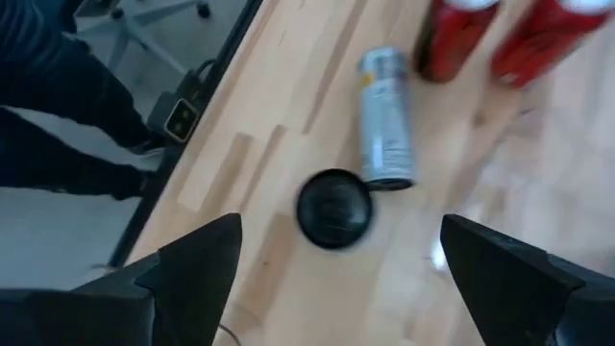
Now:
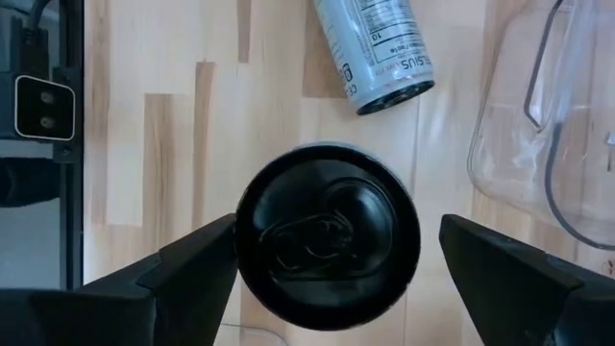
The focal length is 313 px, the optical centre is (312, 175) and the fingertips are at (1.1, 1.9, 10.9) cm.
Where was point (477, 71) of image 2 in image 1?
[445, 190]
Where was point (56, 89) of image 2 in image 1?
[191, 111]
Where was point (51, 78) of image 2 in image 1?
[191, 104]
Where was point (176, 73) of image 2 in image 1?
[261, 126]
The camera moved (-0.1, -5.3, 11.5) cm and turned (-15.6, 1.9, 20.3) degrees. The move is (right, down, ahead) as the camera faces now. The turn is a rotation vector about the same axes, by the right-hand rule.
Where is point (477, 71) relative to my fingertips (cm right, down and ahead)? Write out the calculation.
Same point in image 1: (445, 190)
Lens distortion: small
Without the rotation = (445, 190) rotated by (15.6, -1.9, -20.3) degrees = (420, 58)
Disparity in x = 420 - 477 = -57 px
Pixels from centre = 420 - 312 = 108 px
Depth = (focal length * move right - pixels from centre * move ahead) / disparity = (313 * (-0.1) - 108 * 11.5) / (-57) = (-31.3 - 1242) / (-57) = -1273.3 / (-57) = 22.3 cm
Right of the camera: about 11.9 cm
Down from the camera: about -7.5 cm
Offset = (right, down, depth) - fingertips = (11.9, -7.5, 22.3) - (1.1, 1.9, 10.9) = (10.8, -9.4, 11.4) cm
Would closing now pinch that exact spot? no
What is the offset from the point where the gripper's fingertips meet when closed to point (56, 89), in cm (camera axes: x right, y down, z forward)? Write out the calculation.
Same point in image 1: (191, 111)
Lens distortion: small
Without the rotation = (191, 111) rotated by (15.6, -1.9, -20.3) degrees = (137, 70)
Disparity in x = 137 - 56 = 81 px
Pixels from centre = 137 - 312 = -175 px
Depth = (focal length * move right - pixels from centre * move ahead) / disparity = (313 * (-0.1) - (-175) * 11.5) / 81 = (-31.3 - (-2012.5)) / 81 = 1981.2 / 81 = 24.5 cm
Right of the camera: about -20.4 cm
Down from the camera: about -6.8 cm
Offset = (right, down, depth) - fingertips = (-20.4, -6.8, 24.5) - (1.1, 1.9, 10.9) = (-21.5, -8.7, 13.6) cm
Would closing now pinch that exact spot? no
